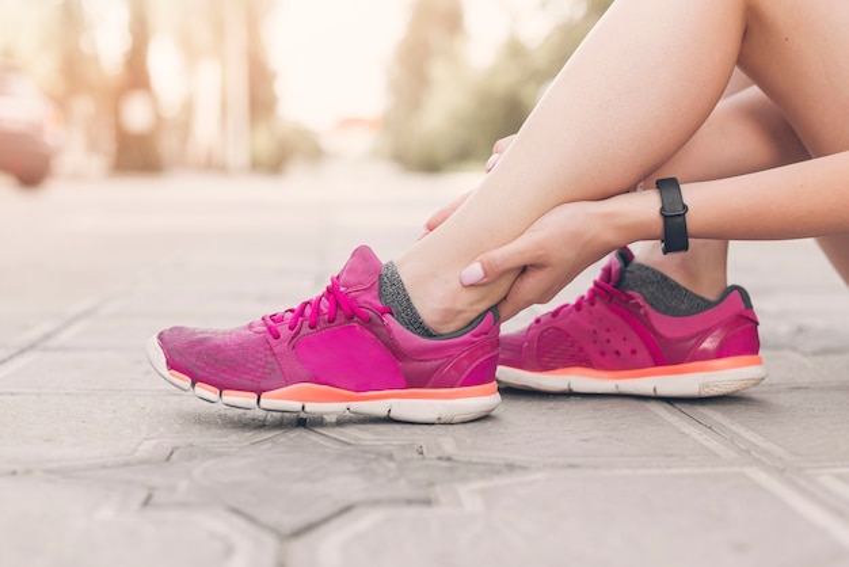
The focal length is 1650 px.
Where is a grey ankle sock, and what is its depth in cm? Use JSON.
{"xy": [662, 290], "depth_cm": 134.0}
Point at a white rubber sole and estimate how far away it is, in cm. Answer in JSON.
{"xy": [342, 399], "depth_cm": 122.0}
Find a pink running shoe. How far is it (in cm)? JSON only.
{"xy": [338, 358], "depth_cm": 122.0}
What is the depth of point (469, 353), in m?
1.230
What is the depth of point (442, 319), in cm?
123.2
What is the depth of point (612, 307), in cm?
135.3
